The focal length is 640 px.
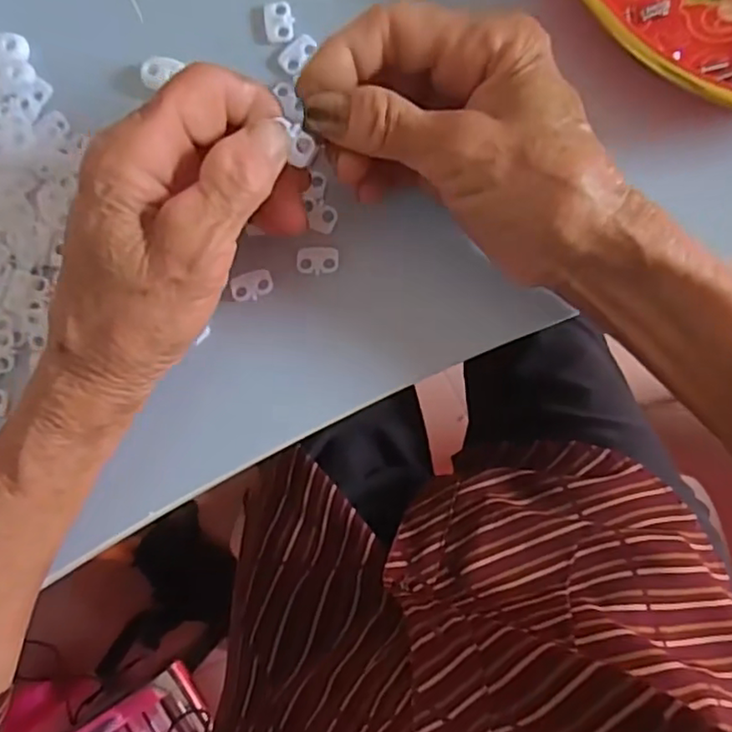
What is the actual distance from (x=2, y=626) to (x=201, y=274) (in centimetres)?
15.5

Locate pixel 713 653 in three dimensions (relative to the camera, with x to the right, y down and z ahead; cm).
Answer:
(20.8, 17.2, 37.6)

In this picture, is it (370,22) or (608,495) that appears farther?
(608,495)

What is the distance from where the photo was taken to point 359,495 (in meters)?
0.448

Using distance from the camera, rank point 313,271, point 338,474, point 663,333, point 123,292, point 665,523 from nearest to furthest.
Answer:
point 123,292 < point 663,333 < point 313,271 < point 665,523 < point 338,474

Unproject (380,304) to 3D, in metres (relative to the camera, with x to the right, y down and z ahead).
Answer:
(0.007, -0.028, 0.290)

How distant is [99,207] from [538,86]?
0.145m

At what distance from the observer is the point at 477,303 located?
0.928 ft

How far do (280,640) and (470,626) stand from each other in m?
0.132

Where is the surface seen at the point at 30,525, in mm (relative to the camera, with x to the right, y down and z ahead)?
(-120, 57, 228)

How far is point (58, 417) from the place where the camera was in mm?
212

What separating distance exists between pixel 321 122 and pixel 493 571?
28.6cm

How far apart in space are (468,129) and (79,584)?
3.215 ft

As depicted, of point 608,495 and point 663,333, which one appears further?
point 608,495

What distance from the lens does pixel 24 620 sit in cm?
24.9

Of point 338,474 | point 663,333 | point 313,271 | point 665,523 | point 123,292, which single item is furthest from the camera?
point 338,474

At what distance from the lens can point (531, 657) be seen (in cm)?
29.3

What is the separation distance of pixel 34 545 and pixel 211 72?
0.587ft

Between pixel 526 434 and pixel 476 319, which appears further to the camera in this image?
pixel 526 434

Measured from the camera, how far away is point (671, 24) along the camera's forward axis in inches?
10.70

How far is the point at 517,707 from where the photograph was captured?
0.268 metres

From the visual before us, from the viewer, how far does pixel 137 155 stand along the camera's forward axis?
199 mm

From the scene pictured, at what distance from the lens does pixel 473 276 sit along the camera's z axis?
281mm
